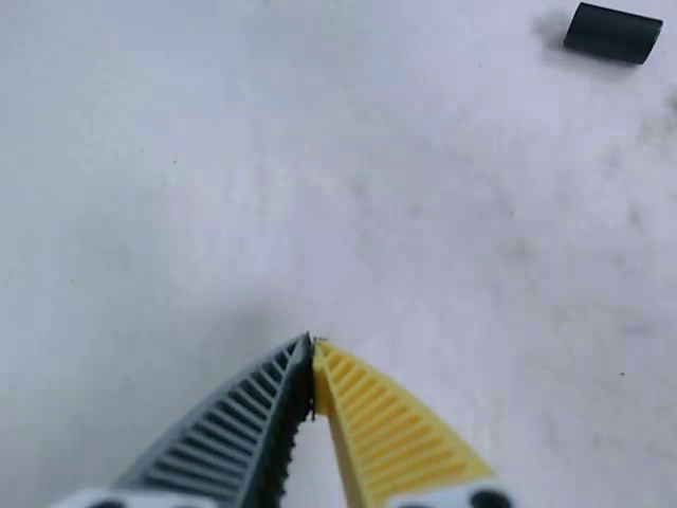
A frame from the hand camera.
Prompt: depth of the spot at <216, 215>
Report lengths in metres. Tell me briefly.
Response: Depth: 0.201 m.

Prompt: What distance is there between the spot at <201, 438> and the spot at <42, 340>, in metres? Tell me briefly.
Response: 0.137 m or so.

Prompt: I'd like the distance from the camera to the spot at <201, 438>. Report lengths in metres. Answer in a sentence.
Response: It's 0.088 m away.

